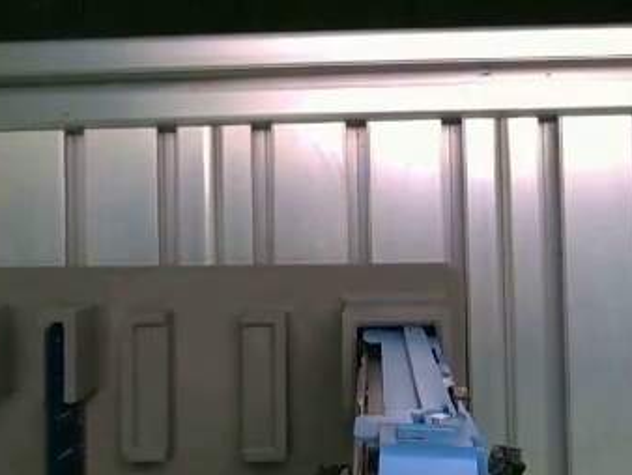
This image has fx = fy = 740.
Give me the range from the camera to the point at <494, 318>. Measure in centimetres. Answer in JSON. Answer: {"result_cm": 30}
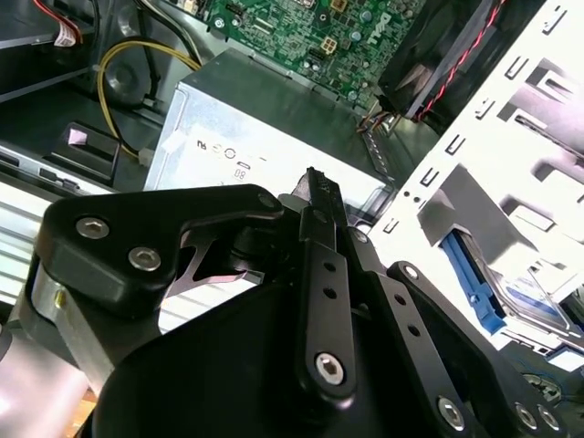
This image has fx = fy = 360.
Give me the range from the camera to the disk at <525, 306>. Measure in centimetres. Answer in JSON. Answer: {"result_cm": 31}
